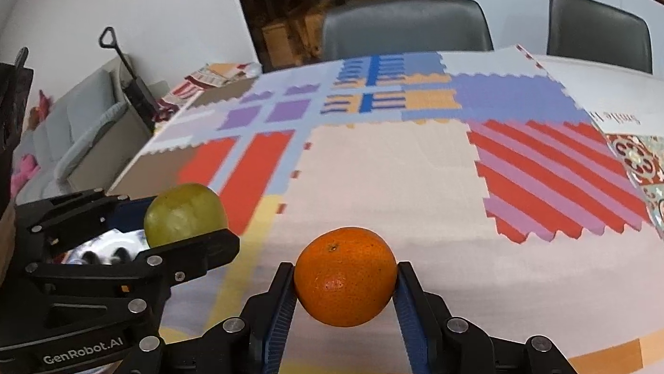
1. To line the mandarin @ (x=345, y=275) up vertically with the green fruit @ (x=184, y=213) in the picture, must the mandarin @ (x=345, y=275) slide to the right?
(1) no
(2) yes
(1) no
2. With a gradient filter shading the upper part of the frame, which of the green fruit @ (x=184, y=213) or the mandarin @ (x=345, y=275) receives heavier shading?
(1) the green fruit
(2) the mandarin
(1) the green fruit
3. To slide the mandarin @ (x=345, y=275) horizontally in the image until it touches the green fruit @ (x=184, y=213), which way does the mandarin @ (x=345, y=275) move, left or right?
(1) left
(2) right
(1) left
